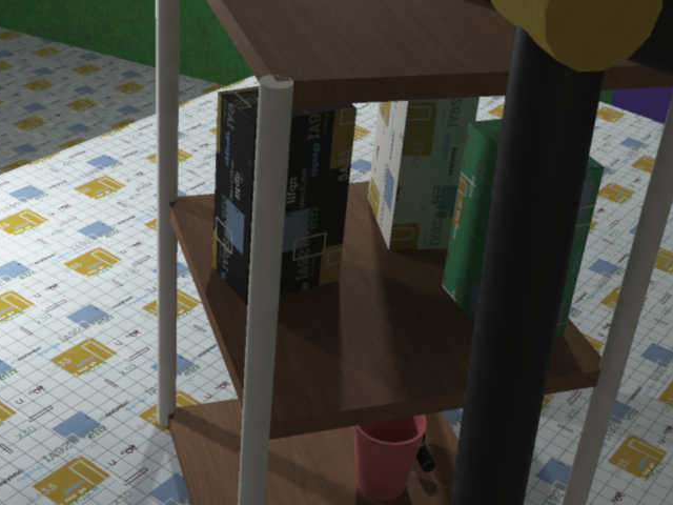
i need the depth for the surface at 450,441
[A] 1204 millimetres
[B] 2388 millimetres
A
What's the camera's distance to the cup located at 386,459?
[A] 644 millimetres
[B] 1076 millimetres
B
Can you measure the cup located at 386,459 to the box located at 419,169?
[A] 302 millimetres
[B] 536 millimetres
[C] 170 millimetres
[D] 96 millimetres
A
